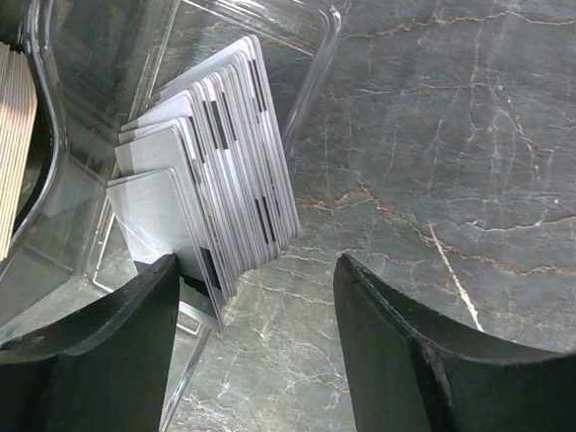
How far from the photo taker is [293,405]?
8.30 inches

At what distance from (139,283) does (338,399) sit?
0.133 meters

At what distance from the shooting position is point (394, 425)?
0.085 m

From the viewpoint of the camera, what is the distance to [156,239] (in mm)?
146

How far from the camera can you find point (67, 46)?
0.127 metres

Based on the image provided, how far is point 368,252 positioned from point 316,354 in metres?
0.057

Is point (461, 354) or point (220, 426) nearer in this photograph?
point (461, 354)

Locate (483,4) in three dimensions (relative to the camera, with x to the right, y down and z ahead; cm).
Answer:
(6.8, -7.3, 15.1)

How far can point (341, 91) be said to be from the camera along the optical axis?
0.167 metres

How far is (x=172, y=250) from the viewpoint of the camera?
5.65 inches

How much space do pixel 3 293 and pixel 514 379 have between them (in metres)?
0.171

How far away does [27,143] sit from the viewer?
4.78 inches

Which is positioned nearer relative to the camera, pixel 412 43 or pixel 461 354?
pixel 461 354

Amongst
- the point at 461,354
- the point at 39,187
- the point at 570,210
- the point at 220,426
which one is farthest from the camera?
the point at 220,426

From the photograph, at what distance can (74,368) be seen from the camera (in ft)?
0.207

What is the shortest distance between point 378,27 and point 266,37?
1.65 inches

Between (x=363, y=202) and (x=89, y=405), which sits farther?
(x=363, y=202)

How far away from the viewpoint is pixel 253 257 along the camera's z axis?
147 millimetres

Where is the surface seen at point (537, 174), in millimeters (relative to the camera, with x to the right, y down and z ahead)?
(92, -16, 163)

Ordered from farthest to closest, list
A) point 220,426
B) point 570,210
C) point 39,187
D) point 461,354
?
point 220,426 → point 570,210 → point 39,187 → point 461,354

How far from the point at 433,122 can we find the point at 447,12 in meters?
0.038

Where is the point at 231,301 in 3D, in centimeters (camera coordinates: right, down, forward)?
(-2.7, 4.0, 20.1)

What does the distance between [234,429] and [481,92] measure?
0.642ft
